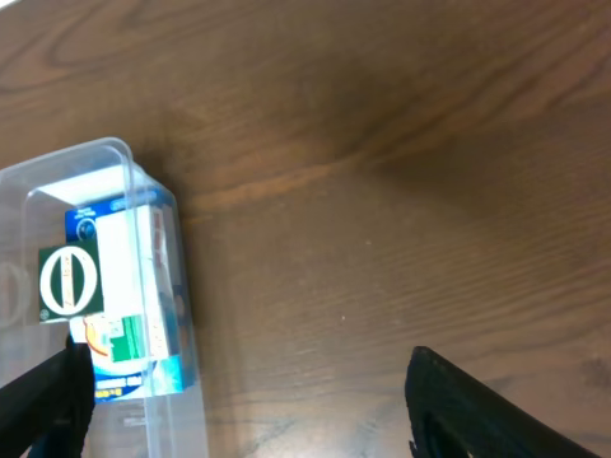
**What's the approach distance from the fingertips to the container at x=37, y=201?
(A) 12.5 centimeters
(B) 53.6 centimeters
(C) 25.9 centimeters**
C

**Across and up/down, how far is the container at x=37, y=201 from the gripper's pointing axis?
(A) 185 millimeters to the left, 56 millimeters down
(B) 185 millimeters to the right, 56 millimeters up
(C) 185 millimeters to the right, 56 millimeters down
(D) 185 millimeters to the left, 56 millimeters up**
A

